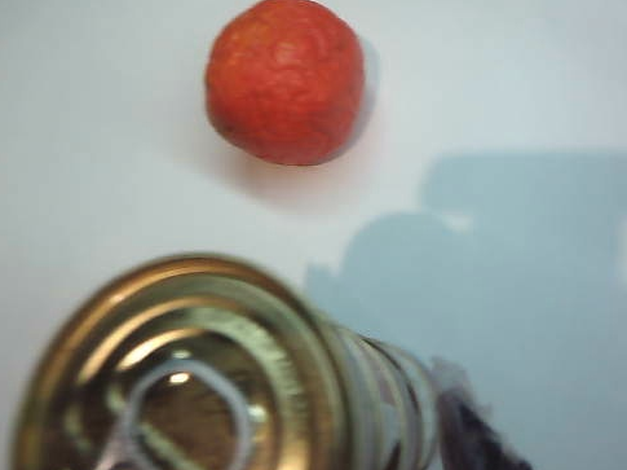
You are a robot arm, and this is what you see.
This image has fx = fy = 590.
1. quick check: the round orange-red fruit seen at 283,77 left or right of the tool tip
Right
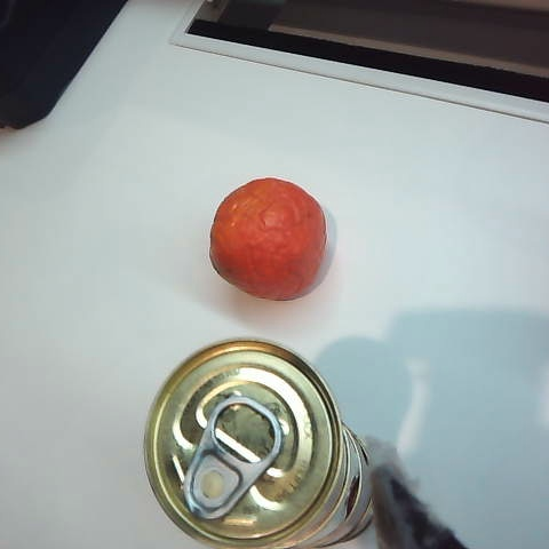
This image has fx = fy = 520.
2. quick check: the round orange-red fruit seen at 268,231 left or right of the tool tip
Right
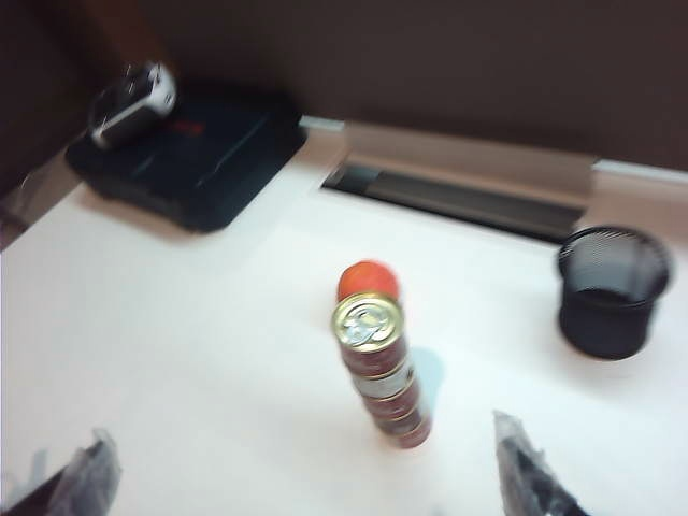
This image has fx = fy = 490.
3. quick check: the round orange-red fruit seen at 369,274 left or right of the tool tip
Right
